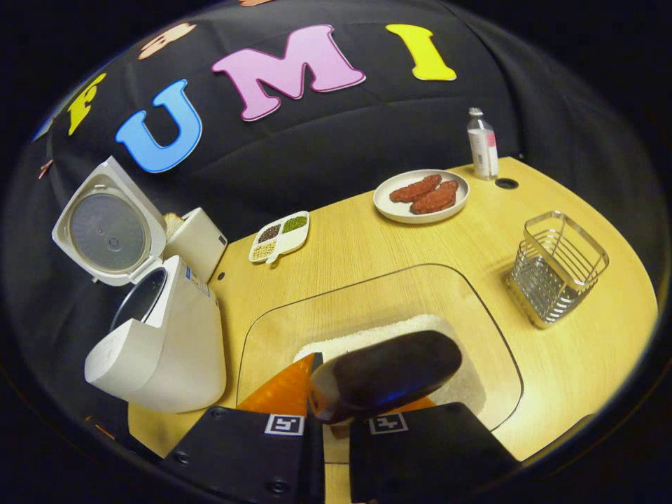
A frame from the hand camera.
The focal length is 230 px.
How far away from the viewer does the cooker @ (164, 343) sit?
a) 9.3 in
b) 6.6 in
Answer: b) 6.6 in
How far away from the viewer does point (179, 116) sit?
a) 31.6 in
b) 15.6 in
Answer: b) 15.6 in
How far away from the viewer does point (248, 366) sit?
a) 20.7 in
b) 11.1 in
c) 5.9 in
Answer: b) 11.1 in
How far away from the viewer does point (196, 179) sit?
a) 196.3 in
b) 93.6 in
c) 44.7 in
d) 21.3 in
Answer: d) 21.3 in
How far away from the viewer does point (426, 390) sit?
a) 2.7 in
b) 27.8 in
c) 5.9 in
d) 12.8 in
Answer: a) 2.7 in
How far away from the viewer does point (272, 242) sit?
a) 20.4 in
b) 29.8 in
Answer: a) 20.4 in
